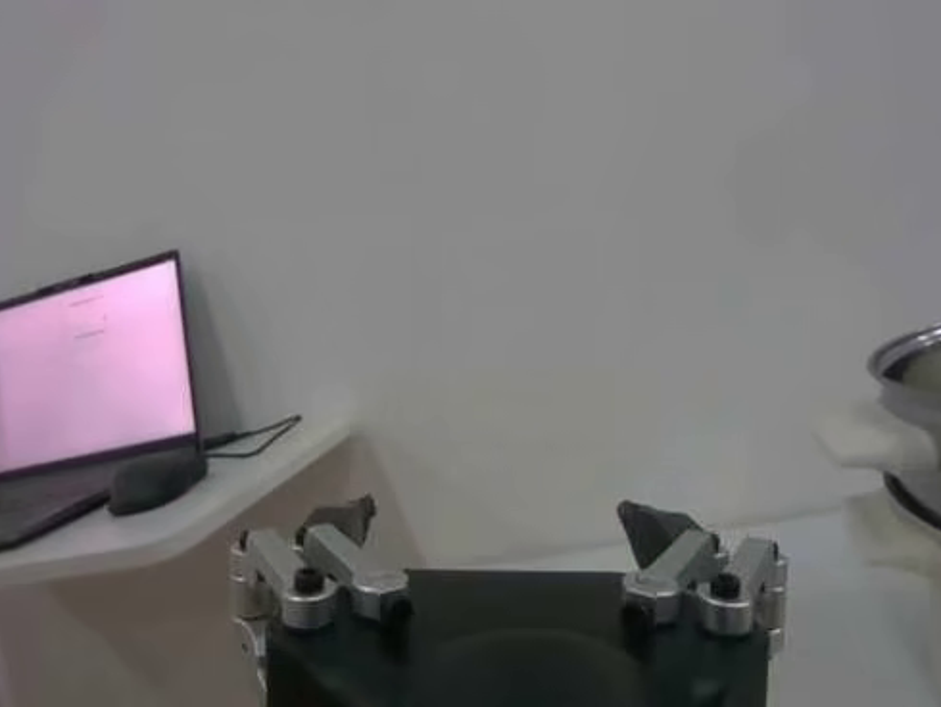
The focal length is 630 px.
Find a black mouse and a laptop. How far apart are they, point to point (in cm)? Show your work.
Black mouse: at (154, 479), depth: about 56.5 cm
Laptop: at (81, 383), depth: about 79.9 cm
Gap in the image plane: about 22.6 cm
Depth gap = 79.9 - 56.5 = 23.4 cm
Distance = sqrt(gap in the image plane^2 + depth gap^2) = sqrt(22.6^2 + 23.4^2) = 32.5 cm
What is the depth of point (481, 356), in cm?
72.8
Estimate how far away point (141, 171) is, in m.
0.79
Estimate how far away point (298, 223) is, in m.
0.76
